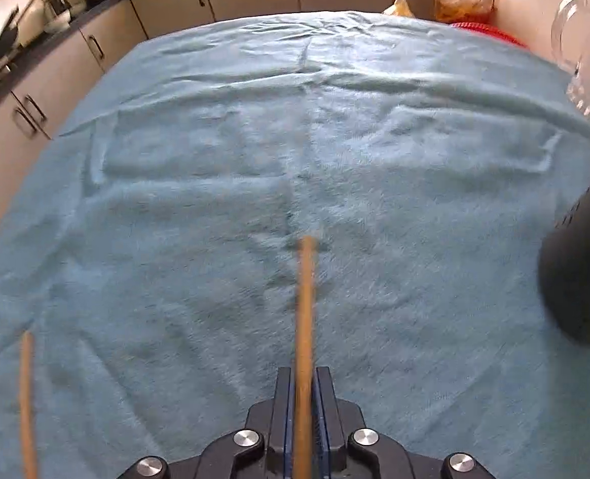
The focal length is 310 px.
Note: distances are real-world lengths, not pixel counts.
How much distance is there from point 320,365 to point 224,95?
21.7cm

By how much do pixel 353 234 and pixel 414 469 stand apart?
0.110 metres

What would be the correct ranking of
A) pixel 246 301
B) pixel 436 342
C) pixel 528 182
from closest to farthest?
pixel 436 342
pixel 246 301
pixel 528 182

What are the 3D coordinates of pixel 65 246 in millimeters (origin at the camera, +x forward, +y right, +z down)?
(176, -160, -3)

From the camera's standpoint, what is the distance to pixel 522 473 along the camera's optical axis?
80 mm

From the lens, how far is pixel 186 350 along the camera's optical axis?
0.130m

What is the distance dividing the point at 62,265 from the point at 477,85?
35.4cm

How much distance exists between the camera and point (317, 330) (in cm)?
12.9

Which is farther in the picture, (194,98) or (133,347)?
(194,98)

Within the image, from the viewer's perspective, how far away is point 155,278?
152mm

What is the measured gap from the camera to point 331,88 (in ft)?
0.724

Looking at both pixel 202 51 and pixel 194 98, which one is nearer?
pixel 194 98

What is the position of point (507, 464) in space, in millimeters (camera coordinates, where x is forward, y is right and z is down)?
(85, 95, 92)

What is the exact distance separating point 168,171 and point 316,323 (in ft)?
0.458

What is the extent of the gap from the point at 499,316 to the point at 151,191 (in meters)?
0.210

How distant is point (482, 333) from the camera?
0.389 ft

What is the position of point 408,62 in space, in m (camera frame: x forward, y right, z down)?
(0.241, 0.101, -0.169)

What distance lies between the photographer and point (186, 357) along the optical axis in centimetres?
12.9

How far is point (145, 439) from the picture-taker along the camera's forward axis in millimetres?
109

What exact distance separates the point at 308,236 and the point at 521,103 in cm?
23.7

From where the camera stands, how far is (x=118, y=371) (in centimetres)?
12.7

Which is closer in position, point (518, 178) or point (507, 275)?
point (507, 275)

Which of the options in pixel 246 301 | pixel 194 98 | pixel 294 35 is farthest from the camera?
pixel 294 35
